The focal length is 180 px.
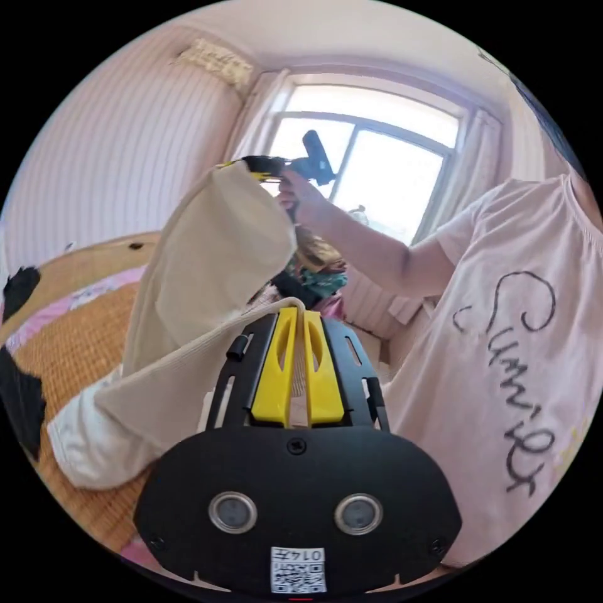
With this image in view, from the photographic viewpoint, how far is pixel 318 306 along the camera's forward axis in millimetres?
882

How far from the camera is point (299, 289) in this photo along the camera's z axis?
91.0cm
